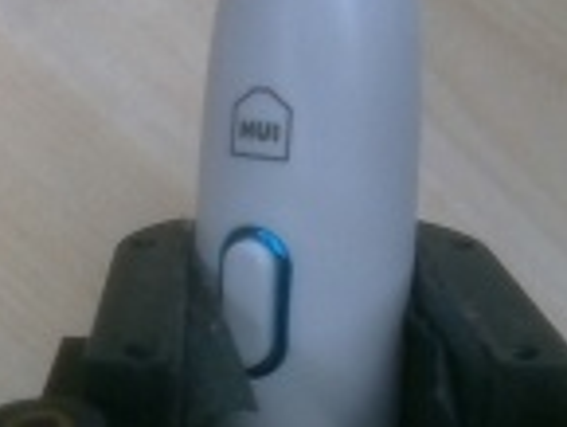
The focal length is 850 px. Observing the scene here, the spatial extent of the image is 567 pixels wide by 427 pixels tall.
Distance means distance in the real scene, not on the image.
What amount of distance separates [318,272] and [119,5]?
10.6 cm

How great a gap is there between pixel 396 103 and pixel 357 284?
19mm

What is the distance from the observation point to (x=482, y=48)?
18.5 centimetres

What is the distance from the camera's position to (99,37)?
0.17m

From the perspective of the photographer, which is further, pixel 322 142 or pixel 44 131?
pixel 44 131

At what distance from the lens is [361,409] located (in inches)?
3.59

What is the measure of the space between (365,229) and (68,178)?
9.4 centimetres

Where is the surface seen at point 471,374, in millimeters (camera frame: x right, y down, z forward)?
(17, 15, 78)

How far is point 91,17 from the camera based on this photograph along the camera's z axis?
0.17 metres

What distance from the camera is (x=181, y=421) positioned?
74mm

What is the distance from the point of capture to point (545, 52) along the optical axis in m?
0.19

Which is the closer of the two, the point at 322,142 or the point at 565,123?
the point at 322,142

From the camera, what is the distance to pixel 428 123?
18.0 cm

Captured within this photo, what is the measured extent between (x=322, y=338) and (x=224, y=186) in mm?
19

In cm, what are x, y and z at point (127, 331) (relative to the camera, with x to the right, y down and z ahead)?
(-1.4, 1.1, 7.7)

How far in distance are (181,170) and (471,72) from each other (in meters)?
0.07

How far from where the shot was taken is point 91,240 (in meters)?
0.17

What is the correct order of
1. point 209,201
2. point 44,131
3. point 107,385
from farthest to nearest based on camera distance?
point 44,131 → point 209,201 → point 107,385

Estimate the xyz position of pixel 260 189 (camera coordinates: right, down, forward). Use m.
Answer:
(-0.003, -0.002, 0.088)

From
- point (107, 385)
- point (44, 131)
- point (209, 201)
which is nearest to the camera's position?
point (107, 385)

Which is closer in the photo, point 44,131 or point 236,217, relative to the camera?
point 236,217

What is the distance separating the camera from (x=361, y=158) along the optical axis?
0.09 m

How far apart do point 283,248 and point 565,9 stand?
0.13 metres
